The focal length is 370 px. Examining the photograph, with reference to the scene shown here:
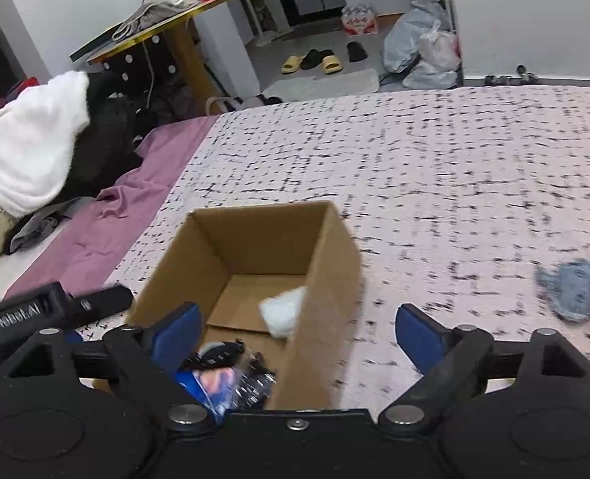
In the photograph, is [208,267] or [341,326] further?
[208,267]

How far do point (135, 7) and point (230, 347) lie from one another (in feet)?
5.937

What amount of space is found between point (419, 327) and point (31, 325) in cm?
16.7

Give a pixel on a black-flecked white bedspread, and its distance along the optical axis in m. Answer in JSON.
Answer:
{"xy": [460, 169], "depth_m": 0.428}

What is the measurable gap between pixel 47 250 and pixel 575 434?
820mm

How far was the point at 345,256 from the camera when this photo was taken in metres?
0.300

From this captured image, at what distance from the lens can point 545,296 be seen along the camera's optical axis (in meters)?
0.276

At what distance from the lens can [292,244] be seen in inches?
13.52

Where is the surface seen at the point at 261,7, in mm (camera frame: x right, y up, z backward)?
(-312, 2095, -2870)

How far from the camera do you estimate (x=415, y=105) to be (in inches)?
22.24

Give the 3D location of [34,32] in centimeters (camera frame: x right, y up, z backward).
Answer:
(-118.0, 91.1, -115.6)

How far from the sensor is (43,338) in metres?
0.079

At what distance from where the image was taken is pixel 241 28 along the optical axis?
2.729m

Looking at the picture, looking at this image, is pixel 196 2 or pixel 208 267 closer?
pixel 208 267

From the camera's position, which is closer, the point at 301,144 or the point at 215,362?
the point at 215,362

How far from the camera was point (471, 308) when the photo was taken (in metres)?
0.296

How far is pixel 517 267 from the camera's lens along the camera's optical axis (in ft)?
1.009

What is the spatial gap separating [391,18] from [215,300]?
265.0 centimetres
